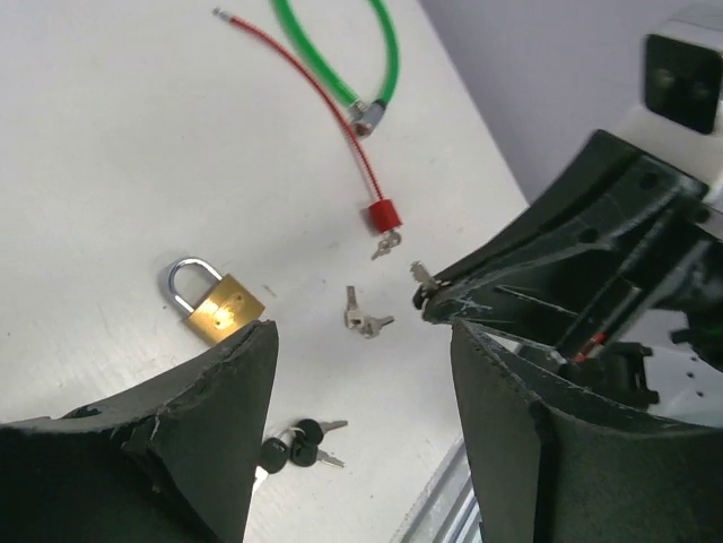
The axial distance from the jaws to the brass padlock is 10.2 centimetres.
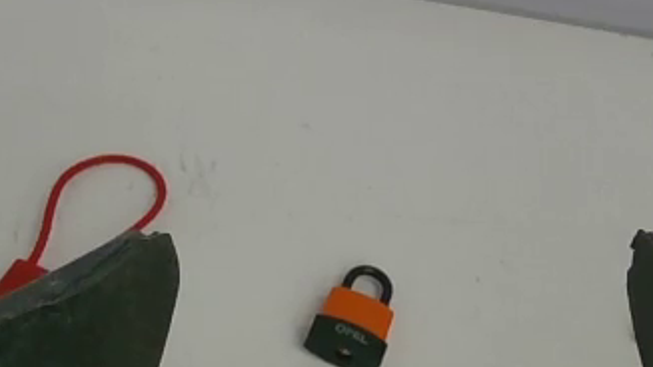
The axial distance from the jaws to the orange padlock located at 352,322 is 13.4 centimetres.
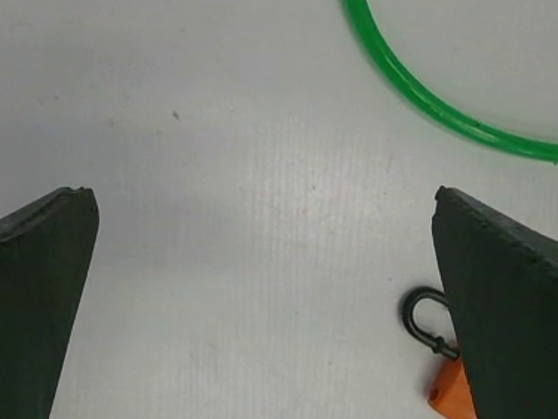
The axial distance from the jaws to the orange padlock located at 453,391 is 1.6 centimetres.
